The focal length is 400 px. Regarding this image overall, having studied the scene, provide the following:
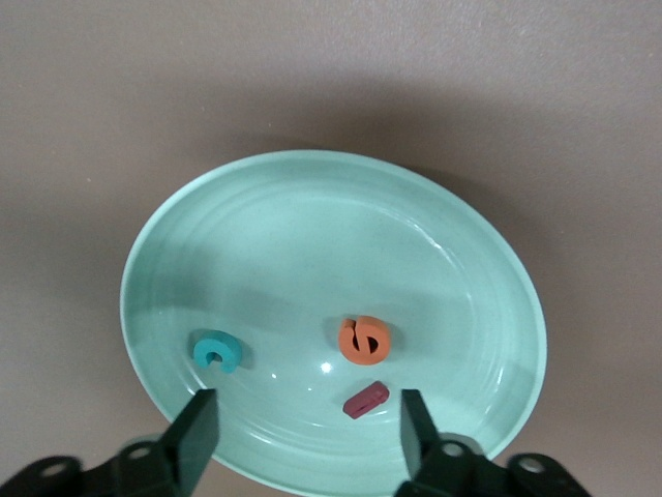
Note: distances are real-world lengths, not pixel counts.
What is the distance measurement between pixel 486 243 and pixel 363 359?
0.084 meters

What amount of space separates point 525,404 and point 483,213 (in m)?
0.089

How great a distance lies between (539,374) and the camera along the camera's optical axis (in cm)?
17.2

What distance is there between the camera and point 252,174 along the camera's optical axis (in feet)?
0.527

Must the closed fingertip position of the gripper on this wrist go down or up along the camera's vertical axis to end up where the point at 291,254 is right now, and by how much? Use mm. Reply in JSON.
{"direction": "up", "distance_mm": 62}

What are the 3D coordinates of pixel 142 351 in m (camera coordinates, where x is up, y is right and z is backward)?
(-0.050, -0.098, -0.203)

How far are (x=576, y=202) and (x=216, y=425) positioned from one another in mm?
170

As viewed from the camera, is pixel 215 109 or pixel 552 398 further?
pixel 552 398

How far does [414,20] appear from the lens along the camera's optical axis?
146 millimetres

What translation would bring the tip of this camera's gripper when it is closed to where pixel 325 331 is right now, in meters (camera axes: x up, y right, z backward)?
(0.022, 0.006, -0.043)

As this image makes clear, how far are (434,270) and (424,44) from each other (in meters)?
0.093

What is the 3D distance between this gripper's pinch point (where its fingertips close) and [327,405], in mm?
67

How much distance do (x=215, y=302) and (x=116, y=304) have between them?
0.064m

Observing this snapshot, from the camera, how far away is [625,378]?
0.197 metres

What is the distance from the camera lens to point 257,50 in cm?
15.8

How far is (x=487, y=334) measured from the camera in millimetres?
188

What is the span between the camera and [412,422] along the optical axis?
0.417ft

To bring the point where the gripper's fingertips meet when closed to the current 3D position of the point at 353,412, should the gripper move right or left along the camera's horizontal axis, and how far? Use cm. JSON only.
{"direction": "right", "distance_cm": 2.1}

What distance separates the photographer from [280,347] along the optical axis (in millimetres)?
215

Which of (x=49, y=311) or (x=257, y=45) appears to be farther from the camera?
(x=49, y=311)

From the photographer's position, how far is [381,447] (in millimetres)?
227

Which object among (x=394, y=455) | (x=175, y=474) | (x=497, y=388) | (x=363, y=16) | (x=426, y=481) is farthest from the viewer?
(x=394, y=455)

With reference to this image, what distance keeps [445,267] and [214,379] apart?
142 millimetres

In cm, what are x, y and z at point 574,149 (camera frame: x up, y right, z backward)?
(4.1, 9.5, -15.7)

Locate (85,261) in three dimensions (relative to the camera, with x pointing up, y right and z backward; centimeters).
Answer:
(-0.5, -13.4, -21.5)

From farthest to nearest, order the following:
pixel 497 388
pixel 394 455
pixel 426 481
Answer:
pixel 394 455 > pixel 497 388 > pixel 426 481

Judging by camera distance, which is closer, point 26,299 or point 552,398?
point 552,398
